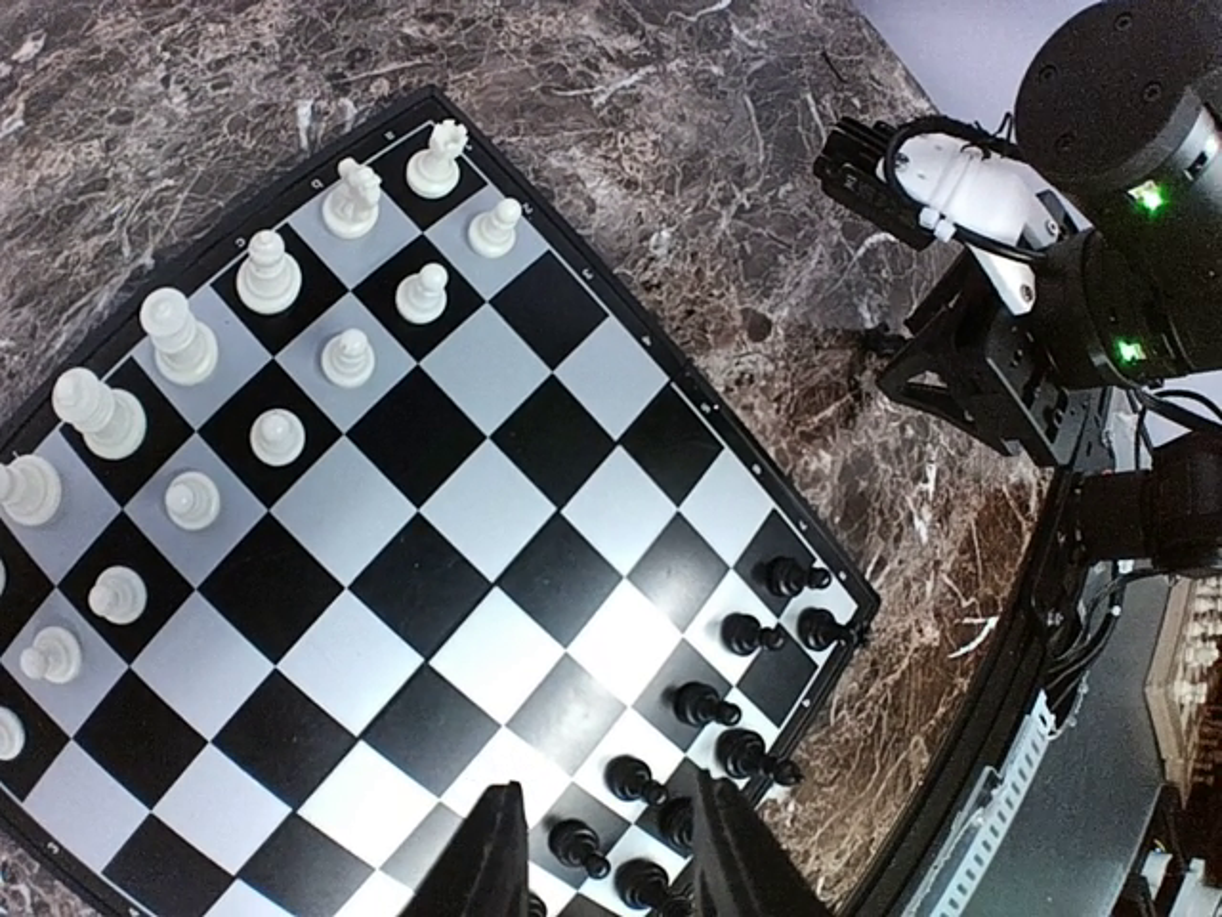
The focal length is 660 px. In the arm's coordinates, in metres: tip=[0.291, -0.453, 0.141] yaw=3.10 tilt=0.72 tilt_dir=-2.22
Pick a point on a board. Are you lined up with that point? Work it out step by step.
Board: pixel (506, 545)
Going straight down, the gripper lands at: (449, 690)
Offset right in the image: about 0.018 m
Offset up in the image: about 0.045 m
Image right, in the arm's axes = (cos(yaw), sin(yaw)) = (cos(3.10), sin(3.10)) = (-0.999, 0.042)
Image up, in the arm's axes = (-sin(yaw), cos(yaw)) = (-0.042, -0.999)
Move = offset right * image right + offset up * image up = 0.018 * (-0.999, 0.042) + 0.045 * (-0.042, -0.999) = (-0.020, -0.044) m
New position = tip + move = (0.291, -0.453) + (-0.020, -0.044) = (0.271, -0.497) m
Distance to move = sqrt((-0.020)^2 + (-0.044)^2) = 0.048 m
Lined up (within 0.02 m)? 0.048 >= 0.02, so no
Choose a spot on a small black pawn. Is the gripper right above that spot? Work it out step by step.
Small black pawn: pixel (631, 778)
Going straight down, the gripper lands at: (449, 690)
Offset right in the image: about 0.059 m
Offset up in the image: about -0.035 m
Image right, in the arm's axes = (cos(yaw), sin(yaw)) = (cos(3.10), sin(3.10)) = (-0.999, 0.042)
Image up, in the arm's axes = (-sin(yaw), cos(yaw)) = (-0.042, -0.999)
Move = offset right * image right + offset up * image up = 0.059 * (-0.999, 0.042) + (-0.035) * (-0.042, -0.999) = (-0.057, 0.037) m
New position = tip + move = (0.291, -0.453) + (-0.057, 0.037) = (0.234, -0.416) m
Distance to move = sqrt((-0.057)^2 + 0.037^2) = 0.068 m
Lined up (within 0.02 m)? 0.068 >= 0.02, so no
